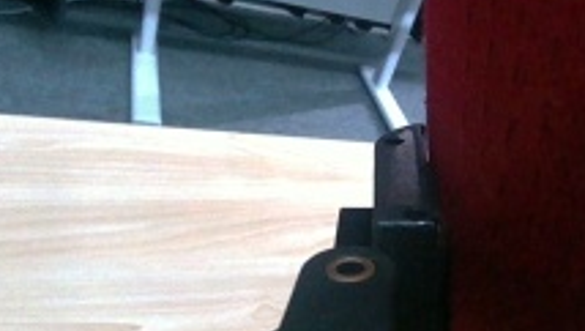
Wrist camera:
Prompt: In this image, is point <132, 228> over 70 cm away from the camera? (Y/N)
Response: N

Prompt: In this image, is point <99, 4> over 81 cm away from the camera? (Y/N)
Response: Y

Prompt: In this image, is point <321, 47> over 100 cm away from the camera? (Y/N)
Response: Y

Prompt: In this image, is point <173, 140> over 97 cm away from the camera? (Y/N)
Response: N

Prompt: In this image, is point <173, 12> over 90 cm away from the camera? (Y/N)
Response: Y

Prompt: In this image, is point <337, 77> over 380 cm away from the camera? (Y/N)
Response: N

